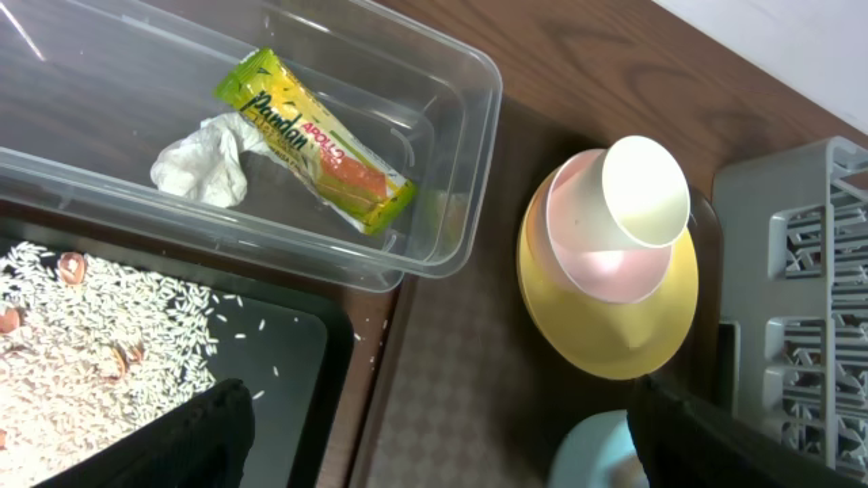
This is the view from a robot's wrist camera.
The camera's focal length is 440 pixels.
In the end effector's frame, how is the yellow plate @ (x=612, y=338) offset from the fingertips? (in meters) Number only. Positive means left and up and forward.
(-0.146, -0.160, +0.225)
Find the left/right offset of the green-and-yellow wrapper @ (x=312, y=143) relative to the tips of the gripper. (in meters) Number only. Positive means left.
+0.082
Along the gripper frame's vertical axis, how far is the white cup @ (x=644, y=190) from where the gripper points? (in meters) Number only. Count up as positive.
-0.029
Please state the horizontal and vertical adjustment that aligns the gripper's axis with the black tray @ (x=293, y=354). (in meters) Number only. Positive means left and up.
(+0.093, -0.117)
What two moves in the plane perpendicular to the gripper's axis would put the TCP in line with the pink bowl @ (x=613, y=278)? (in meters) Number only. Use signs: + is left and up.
(-0.143, -0.110)
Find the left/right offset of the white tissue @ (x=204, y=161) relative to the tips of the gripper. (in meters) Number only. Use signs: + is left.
+0.134
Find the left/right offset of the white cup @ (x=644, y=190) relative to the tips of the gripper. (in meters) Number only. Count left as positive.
-0.145
